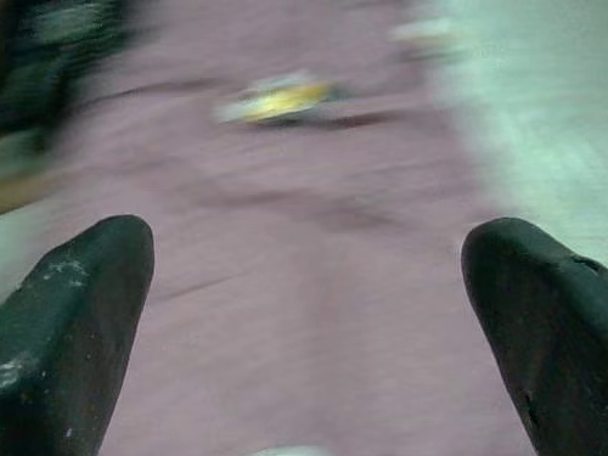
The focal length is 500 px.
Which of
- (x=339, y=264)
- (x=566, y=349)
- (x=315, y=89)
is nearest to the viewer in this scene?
(x=566, y=349)

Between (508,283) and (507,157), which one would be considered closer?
(508,283)

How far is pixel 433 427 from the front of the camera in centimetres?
35.3

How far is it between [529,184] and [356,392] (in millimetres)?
404

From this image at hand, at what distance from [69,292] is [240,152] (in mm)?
502

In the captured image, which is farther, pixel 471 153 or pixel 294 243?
pixel 471 153

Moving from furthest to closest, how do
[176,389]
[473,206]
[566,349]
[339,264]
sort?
[473,206] → [339,264] → [176,389] → [566,349]

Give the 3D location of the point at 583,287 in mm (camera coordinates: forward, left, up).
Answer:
(71, -39, -8)

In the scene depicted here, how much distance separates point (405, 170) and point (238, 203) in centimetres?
19.5

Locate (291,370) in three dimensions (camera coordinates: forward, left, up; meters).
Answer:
(0.378, 0.010, -0.107)

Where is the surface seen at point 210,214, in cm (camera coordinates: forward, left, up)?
(48.3, 9.2, 1.3)

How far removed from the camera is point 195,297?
40.9 cm

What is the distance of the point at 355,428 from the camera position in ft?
1.142

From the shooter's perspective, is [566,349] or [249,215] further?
[249,215]

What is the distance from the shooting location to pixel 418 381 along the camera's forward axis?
38.6 centimetres

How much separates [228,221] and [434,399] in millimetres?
240

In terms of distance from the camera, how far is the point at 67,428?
6.3cm

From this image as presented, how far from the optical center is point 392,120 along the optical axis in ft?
2.040

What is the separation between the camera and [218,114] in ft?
1.976

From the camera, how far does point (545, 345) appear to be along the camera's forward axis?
0.076 m

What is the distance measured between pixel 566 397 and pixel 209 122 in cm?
56.2

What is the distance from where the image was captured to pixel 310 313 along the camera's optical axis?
16.61 inches

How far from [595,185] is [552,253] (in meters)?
0.675
